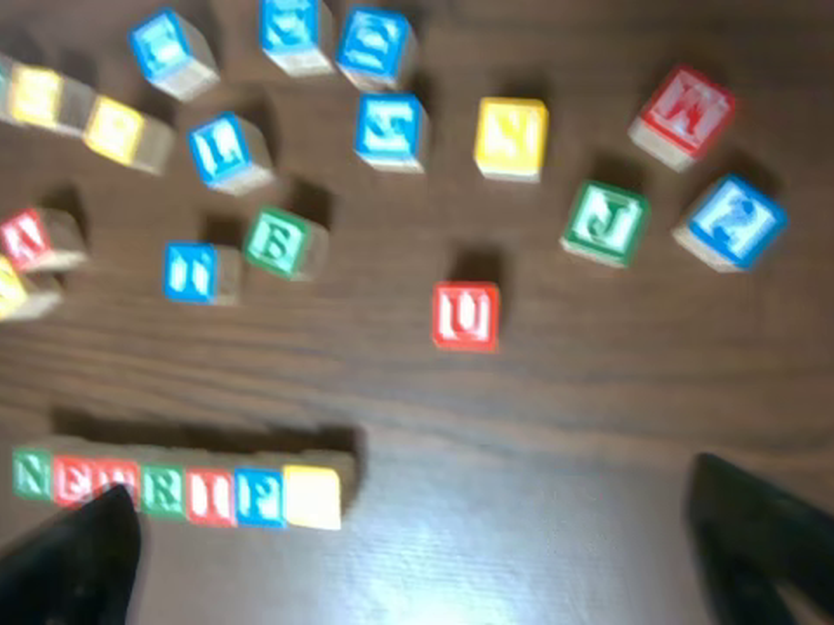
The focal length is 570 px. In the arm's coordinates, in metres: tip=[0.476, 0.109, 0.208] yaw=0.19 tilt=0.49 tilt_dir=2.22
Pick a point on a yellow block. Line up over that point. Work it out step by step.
Yellow block: pixel (315, 486)
Going straight down, the gripper lands at: (489, 379)
Error right in the image ≈ -0.088 m
Error up in the image ≈ -0.057 m
Image right, in the arm's axes = (cos(yaw), sin(yaw)) = (cos(0.19), sin(0.19)) = (0.982, 0.189)
Image up, in the arm's axes = (-sin(yaw), cos(yaw)) = (-0.189, 0.982)
Move = error right × image right + error up × image up = -0.088 × (0.982, 0.189) + (-0.057) × (-0.189, 0.982) = (-0.076, -0.073) m
Goal = tip + move = (0.476, 0.109) + (-0.076, -0.073) = (0.400, 0.036) m
Distance to move = √((-0.076)² + (-0.073)²) = 0.105 m
Lined up to begin with (within 0.02 m)? 0.105 ≥ 0.02, so no
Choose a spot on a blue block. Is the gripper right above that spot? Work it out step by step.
Blue block: pixel (259, 488)
Going straight down, the gripper lands at: (489, 379)
Error right in the image ≈ -0.122 m
Error up in the image ≈ -0.061 m
Image right, in the arm's axes = (cos(yaw), sin(yaw)) = (cos(0.19), sin(0.19)) = (0.982, 0.189)
Image up, in the arm's axes = (-sin(yaw), cos(yaw)) = (-0.189, 0.982)
Move = error right × image right + error up × image up = -0.122 × (0.982, 0.189) + (-0.061) × (-0.189, 0.982) = (-0.108, -0.083) m
Goal = tip + move = (0.476, 0.109) + (-0.108, -0.083) = (0.368, 0.026) m
Distance to move = √((-0.108)² + (-0.083)²) = 0.136 m
Lined up (within 0.02 m)? 0.136 ≥ 0.02, so no
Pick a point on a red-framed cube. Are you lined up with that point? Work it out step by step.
Red-framed cube: pixel (464, 301)
Going straight down, the gripper lands at: (489, 379)
Error right in the image ≈ -0.010 m
Error up in the image ≈ 0.042 m
Image right, in the arm's axes = (cos(yaw), sin(yaw)) = (cos(0.19), sin(0.19)) = (0.982, 0.189)
Image up, in the arm's axes = (-sin(yaw), cos(yaw)) = (-0.189, 0.982)
Move = error right × image right + error up × image up = -0.010 × (0.982, 0.189) + 0.042 × (-0.189, 0.982) = (-0.018, 0.039) m
Goal = tip + move = (0.476, 0.109) + (-0.018, 0.039) = (0.458, 0.148) m
Distance to move = √((-0.018)² + 0.039²) = 0.043 m
Lined up (within 0.02 m)? 0.043 ≥ 0.02, so no
